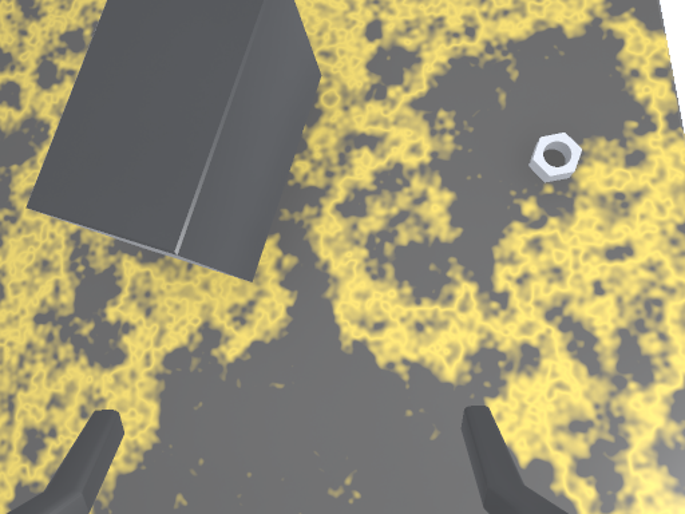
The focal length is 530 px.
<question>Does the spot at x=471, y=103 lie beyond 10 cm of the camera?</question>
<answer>Yes</answer>
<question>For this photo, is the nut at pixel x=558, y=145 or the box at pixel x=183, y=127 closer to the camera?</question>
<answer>The box</answer>
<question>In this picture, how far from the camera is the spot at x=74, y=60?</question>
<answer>25 cm</answer>
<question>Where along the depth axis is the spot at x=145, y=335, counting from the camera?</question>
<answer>22 cm</answer>
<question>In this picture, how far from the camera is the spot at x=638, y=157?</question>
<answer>21 cm</answer>
